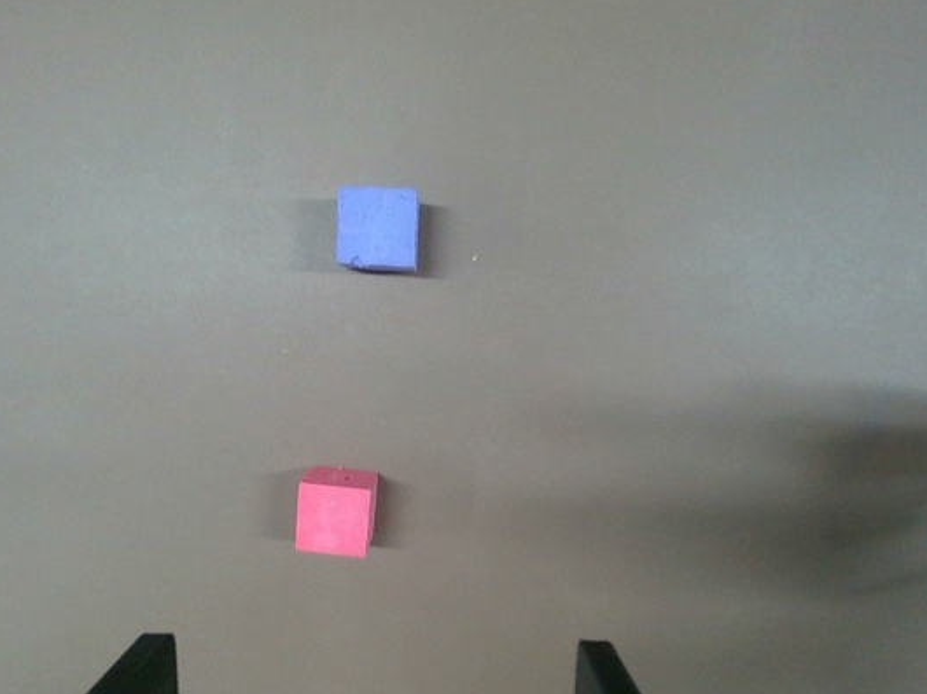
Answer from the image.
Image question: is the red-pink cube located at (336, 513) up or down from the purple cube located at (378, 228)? Down.
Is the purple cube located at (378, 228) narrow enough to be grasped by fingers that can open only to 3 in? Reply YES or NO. YES.
